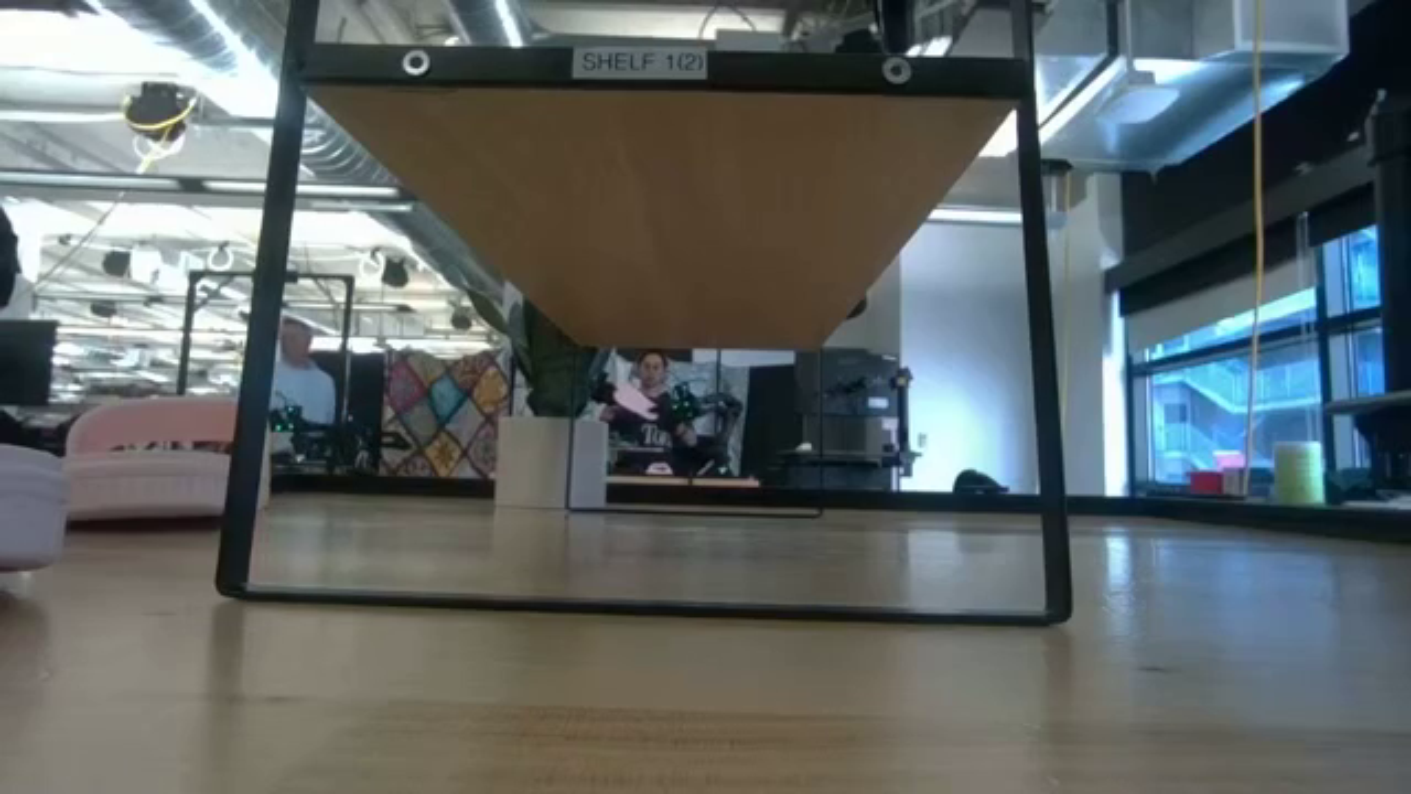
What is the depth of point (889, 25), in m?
0.49
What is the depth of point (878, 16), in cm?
52.8
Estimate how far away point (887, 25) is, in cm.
48.7
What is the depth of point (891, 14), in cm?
48.1
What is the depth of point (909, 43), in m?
0.50
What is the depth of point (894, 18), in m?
0.48
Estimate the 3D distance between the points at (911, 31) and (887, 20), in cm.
2.0
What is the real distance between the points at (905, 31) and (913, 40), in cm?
1.0
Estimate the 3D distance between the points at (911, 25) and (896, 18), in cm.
1.3
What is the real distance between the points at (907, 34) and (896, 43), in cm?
0.9
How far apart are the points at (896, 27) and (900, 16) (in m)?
0.008
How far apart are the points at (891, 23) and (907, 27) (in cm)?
1.2
